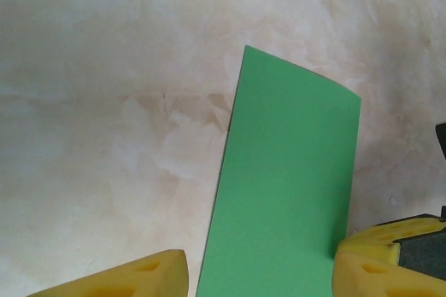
Query: In the approach direction, what's the distance between the fingertips and the paper near x=285, y=211 in cm?
Result: 9.4cm.
